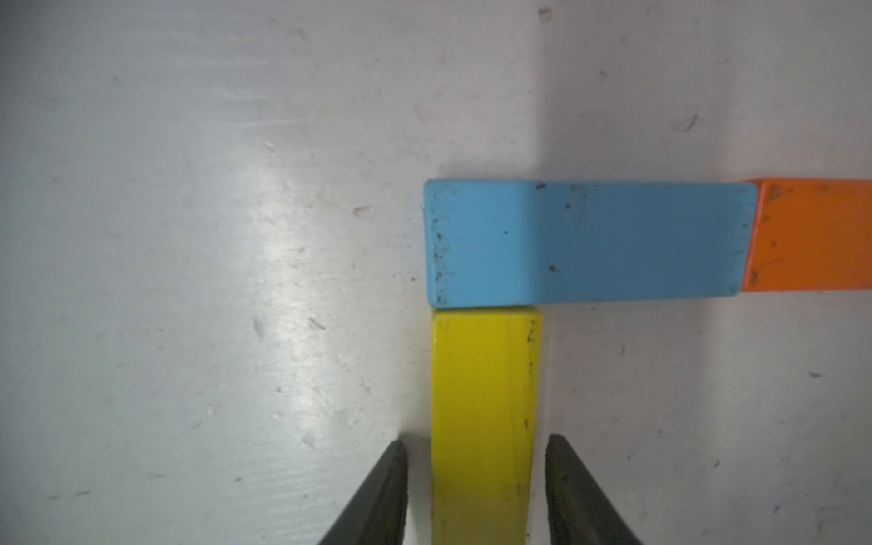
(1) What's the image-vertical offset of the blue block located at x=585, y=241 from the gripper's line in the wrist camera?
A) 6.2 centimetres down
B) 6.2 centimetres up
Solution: B) 6.2 centimetres up
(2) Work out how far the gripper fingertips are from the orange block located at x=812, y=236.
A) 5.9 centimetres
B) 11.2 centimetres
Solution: B) 11.2 centimetres
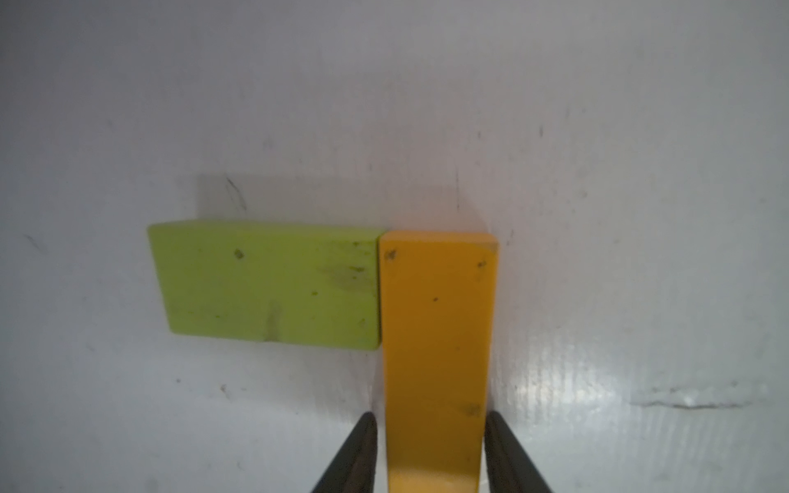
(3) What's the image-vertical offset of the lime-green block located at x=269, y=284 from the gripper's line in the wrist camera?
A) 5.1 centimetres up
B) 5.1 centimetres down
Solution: A) 5.1 centimetres up
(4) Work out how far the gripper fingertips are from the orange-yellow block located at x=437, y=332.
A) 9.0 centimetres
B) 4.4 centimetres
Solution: B) 4.4 centimetres
